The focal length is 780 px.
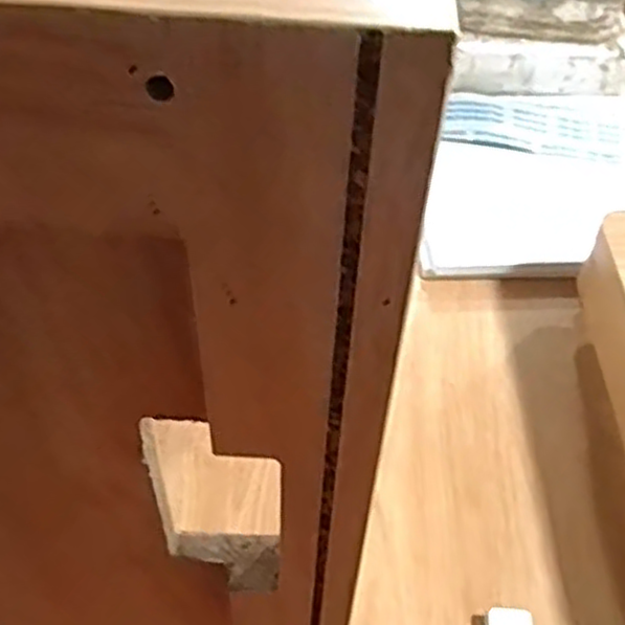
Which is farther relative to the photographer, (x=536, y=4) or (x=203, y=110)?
(x=536, y=4)

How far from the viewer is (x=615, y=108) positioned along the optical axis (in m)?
1.103

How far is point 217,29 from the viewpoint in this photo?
0.132 meters

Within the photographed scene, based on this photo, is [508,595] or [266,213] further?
[508,595]

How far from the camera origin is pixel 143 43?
0.134 m

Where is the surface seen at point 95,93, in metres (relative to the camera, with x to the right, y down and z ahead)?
(-0.038, -0.039, 0.140)

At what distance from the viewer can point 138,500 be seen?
0.275 metres

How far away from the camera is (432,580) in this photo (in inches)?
26.20

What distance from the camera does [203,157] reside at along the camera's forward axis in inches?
5.96

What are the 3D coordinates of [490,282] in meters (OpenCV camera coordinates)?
(0.208, -0.035, 0.902)

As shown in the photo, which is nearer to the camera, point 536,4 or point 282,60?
point 282,60

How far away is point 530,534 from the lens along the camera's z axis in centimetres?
69.4

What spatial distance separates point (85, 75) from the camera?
137 millimetres

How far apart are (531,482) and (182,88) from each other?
66.9cm

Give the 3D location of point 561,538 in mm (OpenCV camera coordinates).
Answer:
(228, 207, 699)

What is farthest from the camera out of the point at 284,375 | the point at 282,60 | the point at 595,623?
the point at 595,623

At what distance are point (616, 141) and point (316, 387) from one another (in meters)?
0.980

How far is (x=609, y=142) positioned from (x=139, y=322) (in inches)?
38.85

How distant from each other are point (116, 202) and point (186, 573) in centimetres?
20.2

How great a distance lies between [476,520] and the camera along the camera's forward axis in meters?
0.704

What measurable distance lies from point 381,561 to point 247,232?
56.6cm

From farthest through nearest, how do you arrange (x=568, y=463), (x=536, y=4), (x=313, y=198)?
(x=536, y=4) > (x=568, y=463) > (x=313, y=198)

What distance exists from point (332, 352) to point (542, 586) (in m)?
0.552
